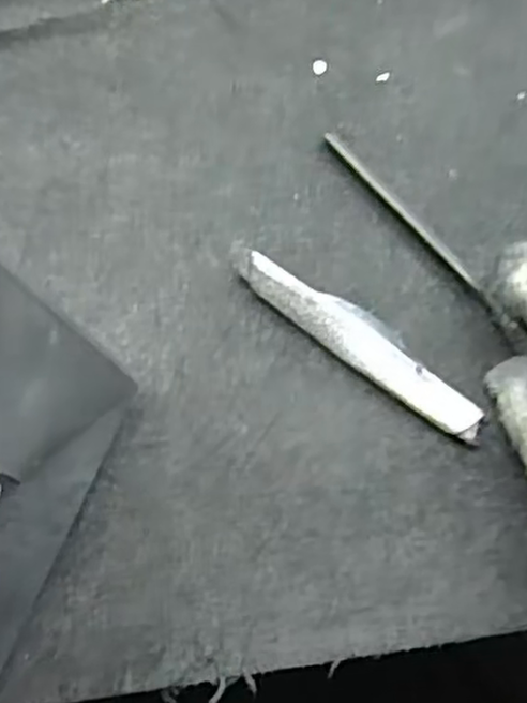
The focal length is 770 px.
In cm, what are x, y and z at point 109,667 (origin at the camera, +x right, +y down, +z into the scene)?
(-5.9, 12.1, 28.4)

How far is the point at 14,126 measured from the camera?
0.335 m

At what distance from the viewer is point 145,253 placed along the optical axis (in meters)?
0.326

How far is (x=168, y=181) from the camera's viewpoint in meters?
0.335

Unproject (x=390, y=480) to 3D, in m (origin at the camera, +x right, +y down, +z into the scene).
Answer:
(0.052, 0.053, 0.311)

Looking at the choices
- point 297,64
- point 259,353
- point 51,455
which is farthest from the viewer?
point 297,64

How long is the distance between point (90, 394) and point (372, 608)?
0.139 meters

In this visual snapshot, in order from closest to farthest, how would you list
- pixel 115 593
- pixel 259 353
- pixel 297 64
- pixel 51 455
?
pixel 51 455 < pixel 115 593 < pixel 259 353 < pixel 297 64

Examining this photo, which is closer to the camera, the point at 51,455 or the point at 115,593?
the point at 51,455

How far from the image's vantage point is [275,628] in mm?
292

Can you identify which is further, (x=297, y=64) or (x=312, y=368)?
(x=297, y=64)

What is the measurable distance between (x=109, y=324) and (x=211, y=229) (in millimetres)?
59

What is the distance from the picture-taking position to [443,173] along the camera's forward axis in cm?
34.6

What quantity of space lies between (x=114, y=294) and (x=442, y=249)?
0.456ft

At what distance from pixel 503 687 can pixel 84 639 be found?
0.286 meters

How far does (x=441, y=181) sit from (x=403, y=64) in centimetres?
5.7

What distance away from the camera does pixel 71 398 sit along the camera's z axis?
25.4 cm

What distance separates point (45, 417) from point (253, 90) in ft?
0.594

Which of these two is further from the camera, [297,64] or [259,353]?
[297,64]

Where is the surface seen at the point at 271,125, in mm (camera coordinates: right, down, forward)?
(3, -96, 344)

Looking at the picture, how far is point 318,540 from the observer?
0.302m

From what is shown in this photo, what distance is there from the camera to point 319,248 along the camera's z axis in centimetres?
33.3

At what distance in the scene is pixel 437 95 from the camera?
35.5 cm
